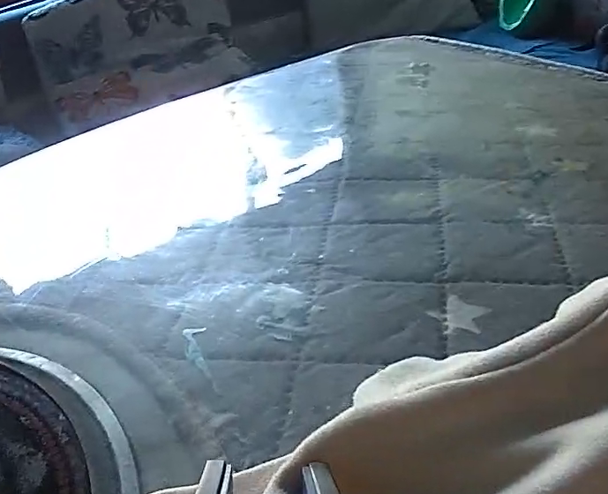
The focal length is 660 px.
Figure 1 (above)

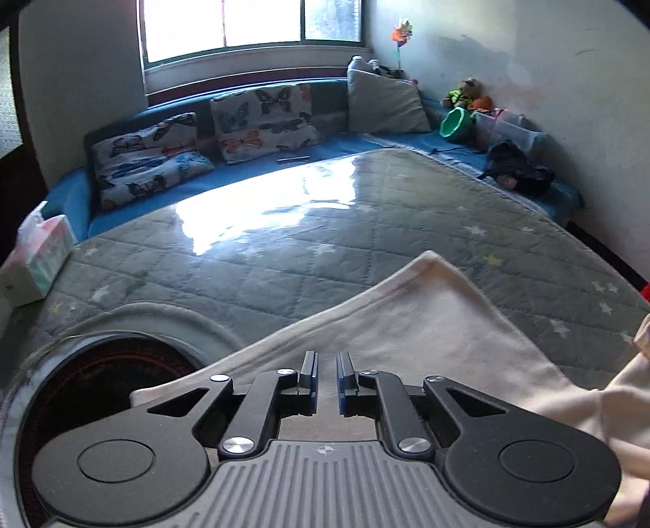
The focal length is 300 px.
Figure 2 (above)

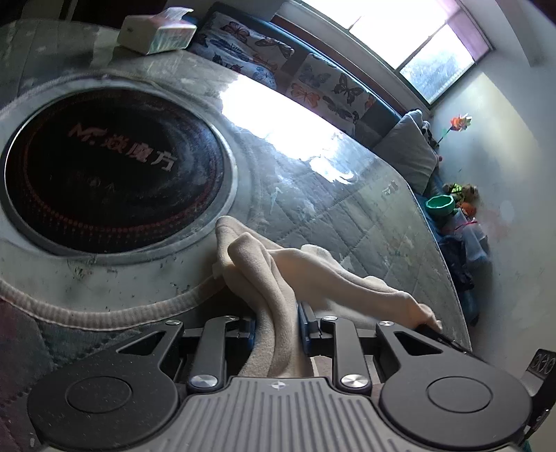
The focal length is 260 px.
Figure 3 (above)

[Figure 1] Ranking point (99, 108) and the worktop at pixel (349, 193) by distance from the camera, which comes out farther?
Point (99, 108).
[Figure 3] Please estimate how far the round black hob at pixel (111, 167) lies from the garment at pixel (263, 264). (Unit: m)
0.151 m.
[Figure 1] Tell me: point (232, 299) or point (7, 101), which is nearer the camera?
Point (232, 299).
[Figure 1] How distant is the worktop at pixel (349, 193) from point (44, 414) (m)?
0.198 m.
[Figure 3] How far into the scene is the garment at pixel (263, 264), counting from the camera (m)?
0.147 m.
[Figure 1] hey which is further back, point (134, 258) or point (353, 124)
Point (353, 124).
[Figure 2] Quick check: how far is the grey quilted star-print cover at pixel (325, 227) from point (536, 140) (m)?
1.697 m.
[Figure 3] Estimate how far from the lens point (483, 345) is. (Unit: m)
1.350 m.
